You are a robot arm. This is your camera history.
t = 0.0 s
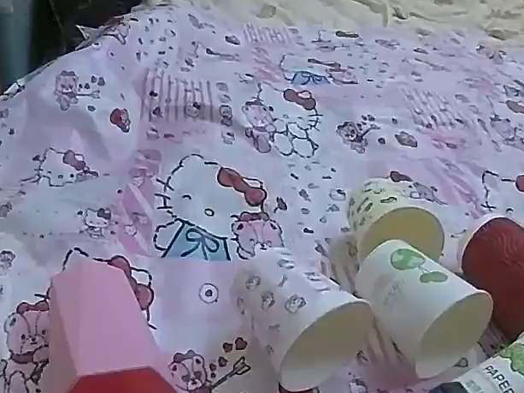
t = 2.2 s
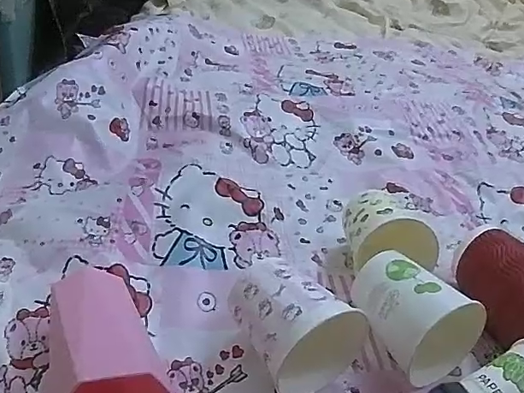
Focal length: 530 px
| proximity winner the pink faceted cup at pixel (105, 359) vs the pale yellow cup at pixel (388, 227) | The pink faceted cup. |
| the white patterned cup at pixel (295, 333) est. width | 5.8 cm. |
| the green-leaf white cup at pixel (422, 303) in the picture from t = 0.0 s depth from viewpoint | 29.9 cm. |
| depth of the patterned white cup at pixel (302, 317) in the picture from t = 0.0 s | 28.2 cm. |
